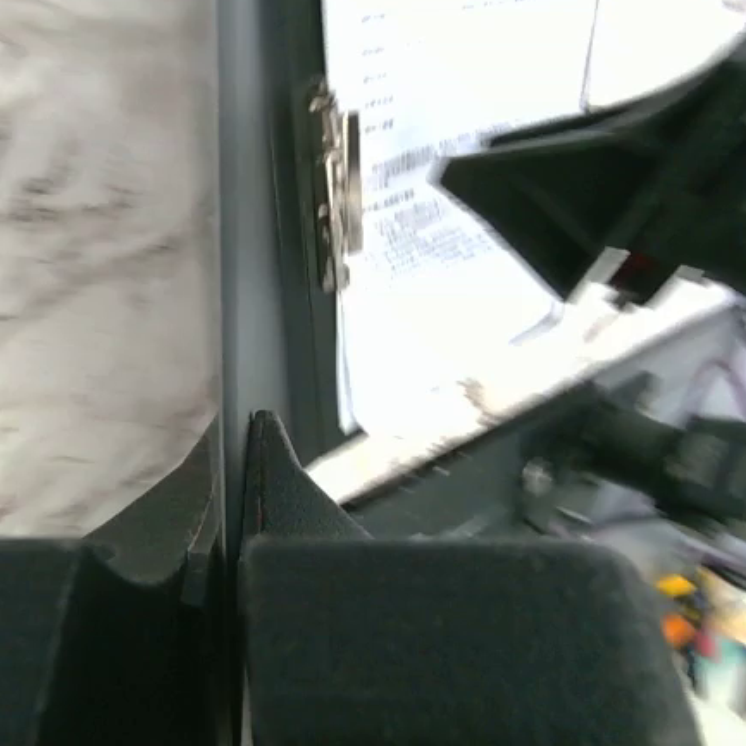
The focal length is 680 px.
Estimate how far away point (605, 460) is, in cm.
55.2
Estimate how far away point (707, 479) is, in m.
0.47
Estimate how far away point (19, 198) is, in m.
0.25
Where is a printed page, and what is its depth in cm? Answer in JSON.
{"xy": [459, 21], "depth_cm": 36.1}
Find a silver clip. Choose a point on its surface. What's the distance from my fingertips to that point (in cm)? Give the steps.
Where the fingertips would meet: at (249, 426), depth ≈ 14.9 cm
Silver clip: at (340, 211), depth ≈ 33.7 cm
Ahead = object depth - fingertip depth = 33.7 - 14.9 = 18.8 cm
Right of the fingertips ≈ 3.7 cm
Down from the fingertips ≈ -8.4 cm
Total distance = sqrt(ahead^2 + right^2 + down^2) = sqrt(18.8^2 + 3.7^2 + (-8.4)^2) = 20.9 cm
